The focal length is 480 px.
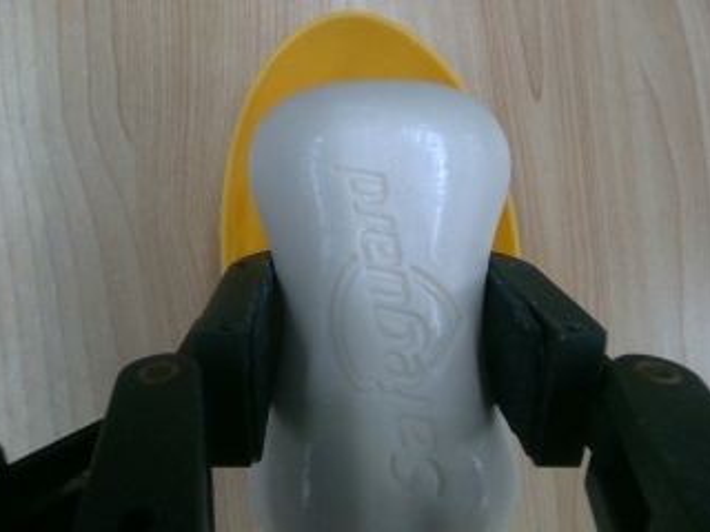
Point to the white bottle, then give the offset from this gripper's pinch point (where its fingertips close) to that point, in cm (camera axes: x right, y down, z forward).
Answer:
[380, 300], offset (-0.1, -0.1, -3.2)

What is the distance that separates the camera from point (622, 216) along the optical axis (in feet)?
0.638

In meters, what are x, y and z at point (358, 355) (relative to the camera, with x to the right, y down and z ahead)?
(0.000, 0.015, 0.080)

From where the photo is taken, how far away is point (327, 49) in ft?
0.586

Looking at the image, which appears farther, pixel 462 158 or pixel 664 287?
pixel 664 287

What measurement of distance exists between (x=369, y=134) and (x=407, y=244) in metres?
0.020

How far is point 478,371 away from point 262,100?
13.0 cm

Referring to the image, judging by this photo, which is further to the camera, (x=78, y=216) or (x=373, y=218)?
(x=78, y=216)

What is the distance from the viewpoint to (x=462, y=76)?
186 mm

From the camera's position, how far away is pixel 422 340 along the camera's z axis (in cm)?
8.1

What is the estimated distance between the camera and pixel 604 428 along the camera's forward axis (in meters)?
0.070

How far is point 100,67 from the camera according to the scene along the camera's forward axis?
167 millimetres

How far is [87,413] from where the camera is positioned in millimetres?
162

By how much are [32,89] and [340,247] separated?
0.150 metres

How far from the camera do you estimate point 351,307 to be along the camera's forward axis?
3.18 inches

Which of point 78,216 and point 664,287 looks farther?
point 664,287

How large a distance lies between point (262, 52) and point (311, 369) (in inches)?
5.40

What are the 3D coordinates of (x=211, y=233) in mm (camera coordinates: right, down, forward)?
(-51, -11, 170)
